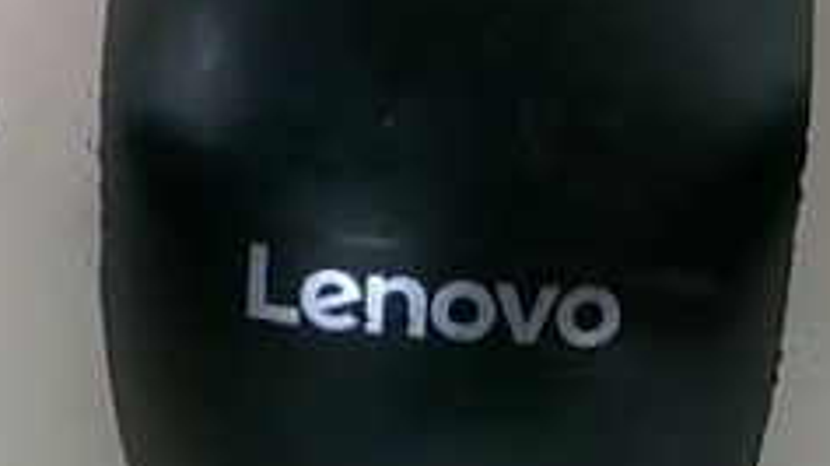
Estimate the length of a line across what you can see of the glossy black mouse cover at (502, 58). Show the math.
Physical size ≈ 5.2 cm
Opposite edges: (106, 38), (806, 75)
Apparent size = √((806 − 106)² + (75 − 38)²) = 701 px
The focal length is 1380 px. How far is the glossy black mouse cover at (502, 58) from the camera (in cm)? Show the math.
Depth = focal length × physical size ÷ apparent size = 1380 × 5.2 ÷ 701 = 10.2 cm
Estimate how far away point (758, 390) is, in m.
0.099
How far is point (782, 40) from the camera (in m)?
0.098
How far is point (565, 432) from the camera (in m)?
0.094
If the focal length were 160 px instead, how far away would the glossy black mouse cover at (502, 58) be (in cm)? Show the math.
Depth = focal length × physical size ÷ apparent size = 160 × 5.2 ÷ 701 = 1.2 cm
